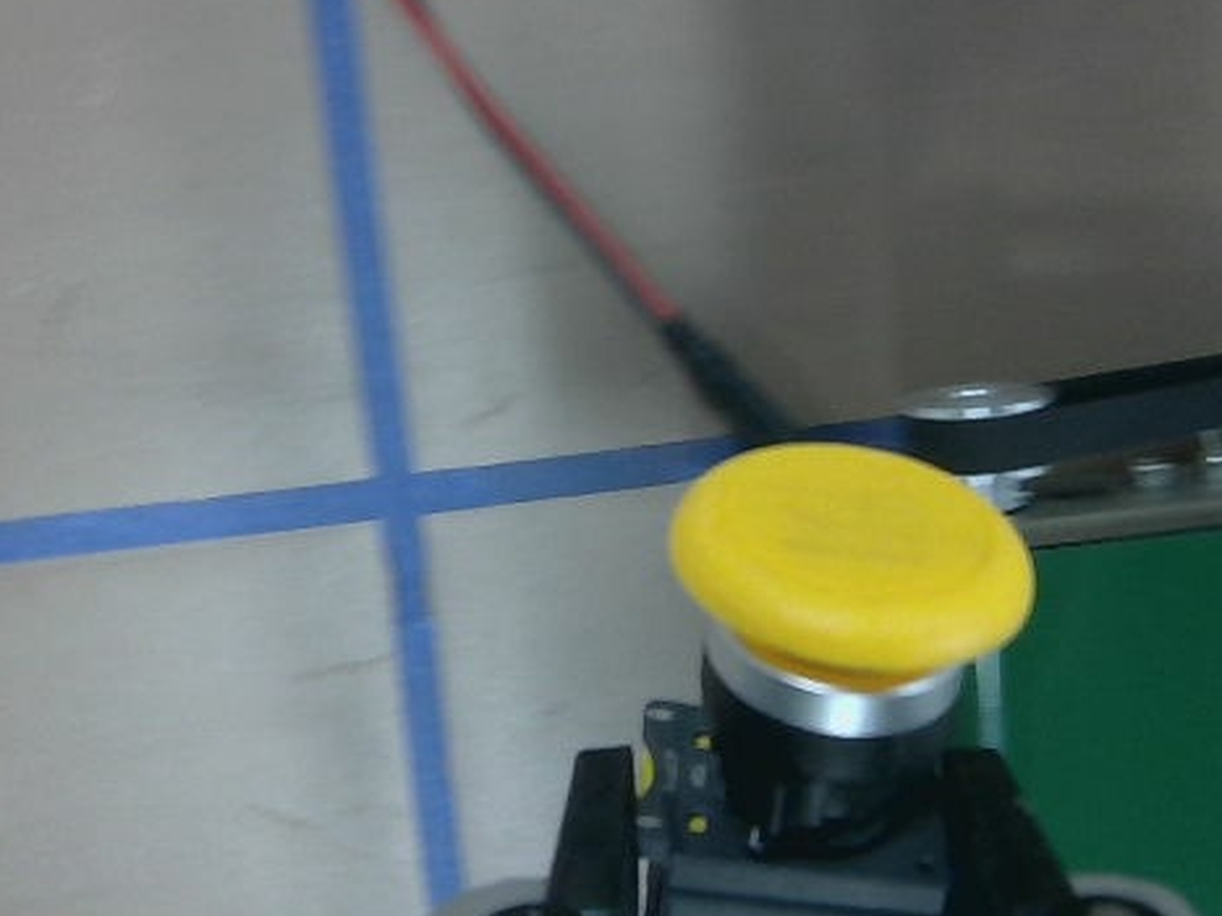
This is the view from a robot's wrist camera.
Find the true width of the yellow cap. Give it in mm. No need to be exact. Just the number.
40

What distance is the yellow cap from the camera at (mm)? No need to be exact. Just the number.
128

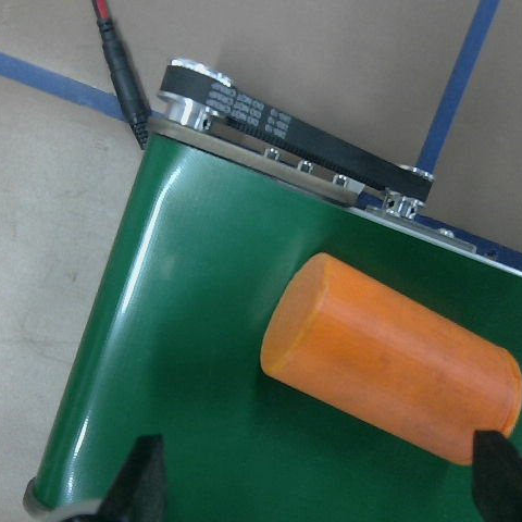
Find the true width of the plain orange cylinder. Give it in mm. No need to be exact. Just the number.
43

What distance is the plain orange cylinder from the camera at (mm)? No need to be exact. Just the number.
157

